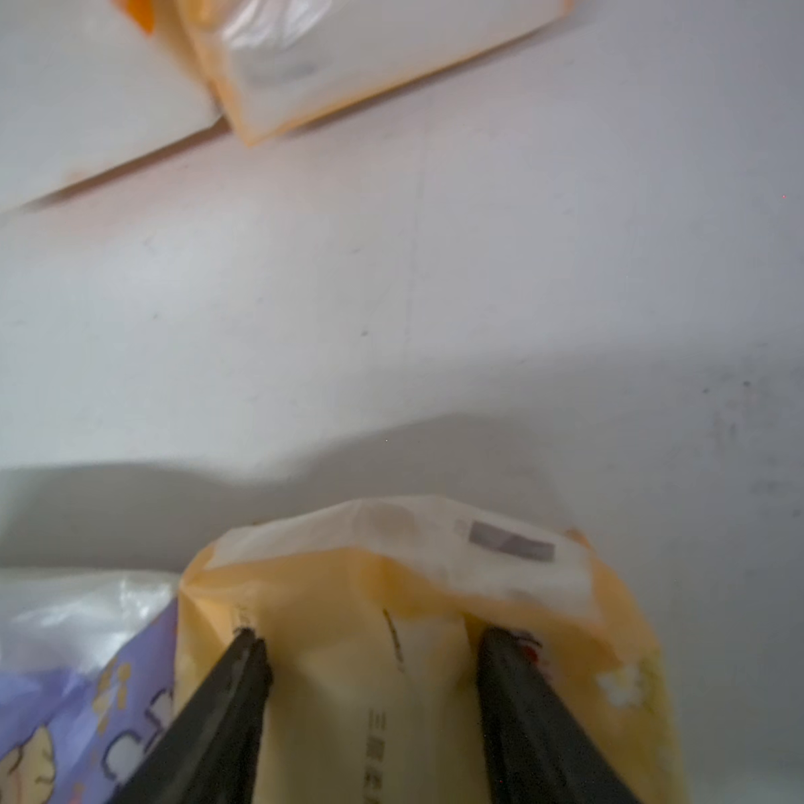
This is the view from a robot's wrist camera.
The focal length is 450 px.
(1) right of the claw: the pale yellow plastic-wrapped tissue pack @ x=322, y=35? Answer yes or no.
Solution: no
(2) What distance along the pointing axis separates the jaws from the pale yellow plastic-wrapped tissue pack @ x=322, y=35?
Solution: approx. 2.9in
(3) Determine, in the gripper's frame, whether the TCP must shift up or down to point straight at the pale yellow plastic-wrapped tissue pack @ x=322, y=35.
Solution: up
